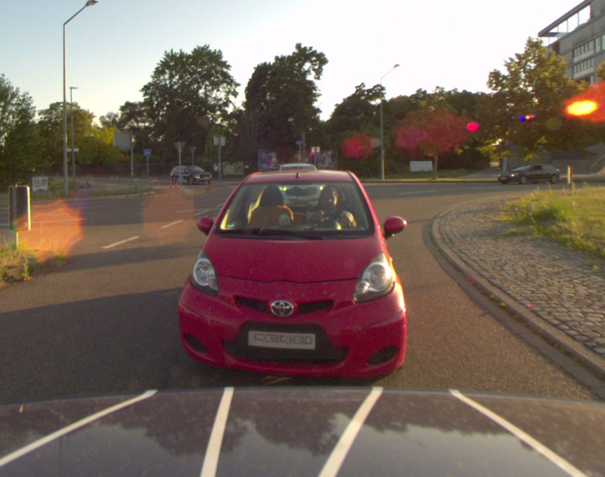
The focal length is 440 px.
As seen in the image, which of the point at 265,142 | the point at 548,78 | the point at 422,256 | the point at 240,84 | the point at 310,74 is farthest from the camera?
the point at 240,84

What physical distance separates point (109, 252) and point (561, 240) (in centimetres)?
819

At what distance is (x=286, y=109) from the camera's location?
47884mm

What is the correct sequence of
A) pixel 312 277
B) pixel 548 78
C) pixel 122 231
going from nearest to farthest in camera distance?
pixel 312 277, pixel 122 231, pixel 548 78

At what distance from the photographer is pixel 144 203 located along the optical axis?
64.4 ft

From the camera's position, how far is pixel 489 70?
148 ft

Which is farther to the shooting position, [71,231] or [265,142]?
[265,142]

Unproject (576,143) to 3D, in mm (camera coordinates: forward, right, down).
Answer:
(41616, 23014, -8486)

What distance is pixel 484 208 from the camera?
14957 millimetres

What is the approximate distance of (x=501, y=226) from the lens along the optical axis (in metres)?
10.9

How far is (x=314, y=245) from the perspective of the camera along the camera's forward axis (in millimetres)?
4510

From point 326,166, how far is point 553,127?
24.2 metres

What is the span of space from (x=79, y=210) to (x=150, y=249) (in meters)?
9.79

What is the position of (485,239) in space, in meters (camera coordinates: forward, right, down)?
(9.27, 3.39, -0.06)

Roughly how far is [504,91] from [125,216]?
42016 mm

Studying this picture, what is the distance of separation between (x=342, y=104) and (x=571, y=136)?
1358 inches

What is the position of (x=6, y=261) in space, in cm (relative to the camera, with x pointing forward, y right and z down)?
(647, -474, 42)

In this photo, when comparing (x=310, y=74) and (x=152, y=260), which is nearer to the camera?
(x=152, y=260)

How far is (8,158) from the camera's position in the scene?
25401mm

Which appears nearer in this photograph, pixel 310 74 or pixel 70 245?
pixel 70 245

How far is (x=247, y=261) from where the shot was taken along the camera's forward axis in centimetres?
338

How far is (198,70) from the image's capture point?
59303mm

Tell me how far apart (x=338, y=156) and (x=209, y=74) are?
2322 centimetres
